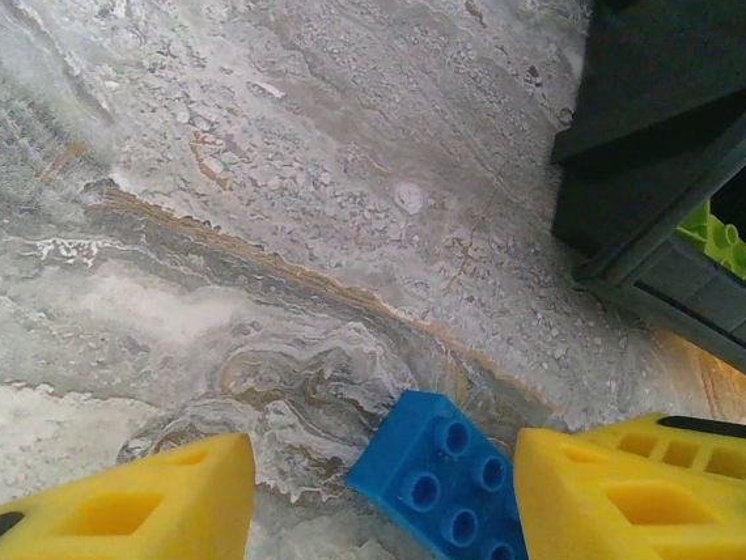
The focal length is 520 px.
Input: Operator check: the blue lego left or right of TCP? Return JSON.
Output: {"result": "right"}
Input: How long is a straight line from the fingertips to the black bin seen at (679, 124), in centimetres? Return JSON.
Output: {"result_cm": 13.5}
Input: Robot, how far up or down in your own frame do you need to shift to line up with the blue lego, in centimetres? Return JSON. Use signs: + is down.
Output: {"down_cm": 3.3}
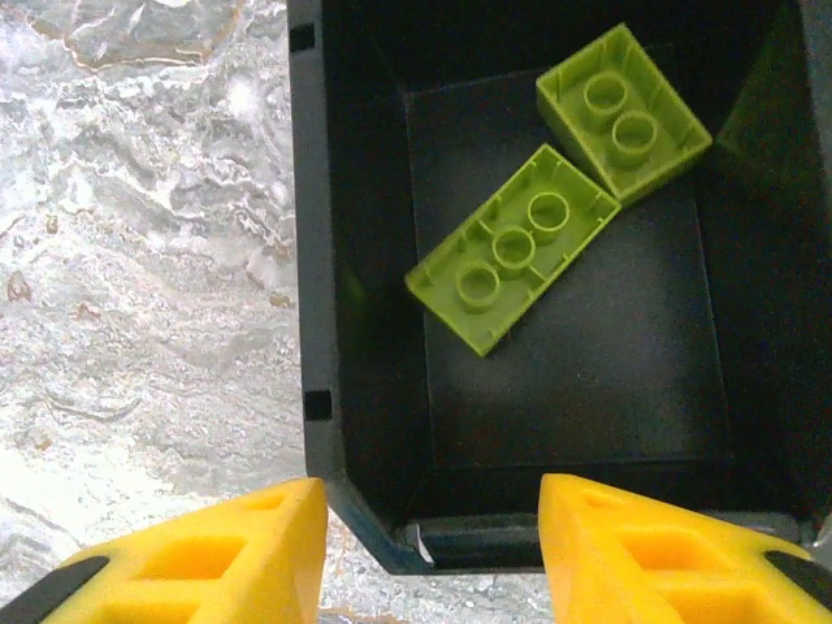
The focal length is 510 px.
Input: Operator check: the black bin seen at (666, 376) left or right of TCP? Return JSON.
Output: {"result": "right"}
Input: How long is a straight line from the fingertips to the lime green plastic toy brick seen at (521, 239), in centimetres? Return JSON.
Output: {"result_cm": 9.6}
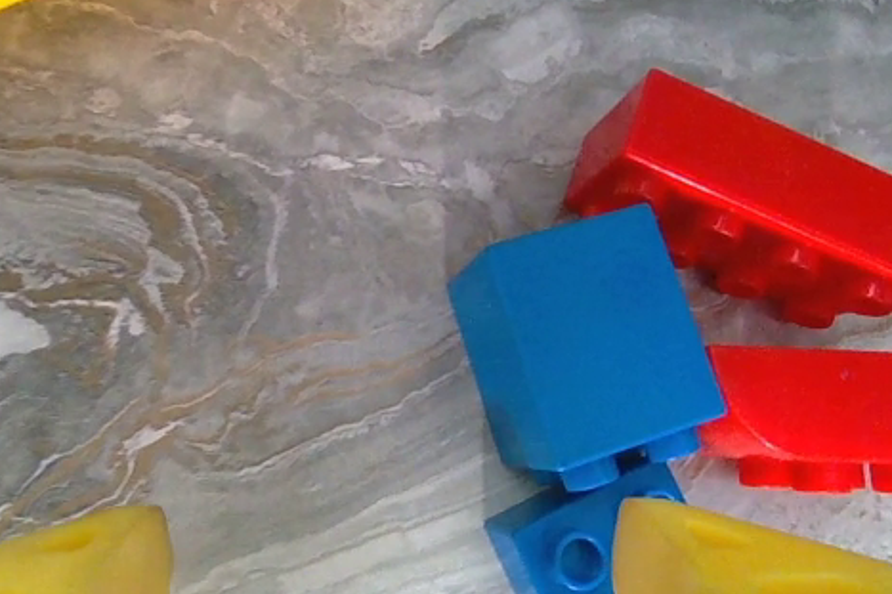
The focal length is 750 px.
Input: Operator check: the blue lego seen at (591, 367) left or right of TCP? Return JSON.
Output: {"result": "right"}
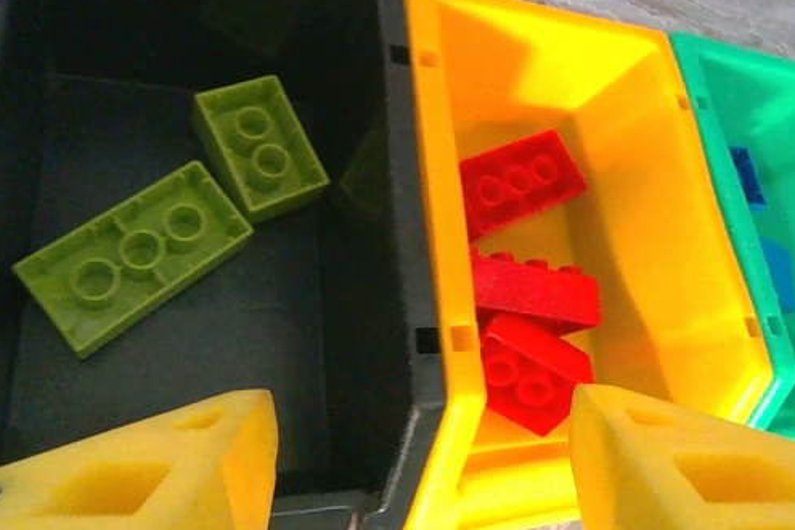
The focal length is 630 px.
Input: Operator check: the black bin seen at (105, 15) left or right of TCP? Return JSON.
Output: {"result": "left"}
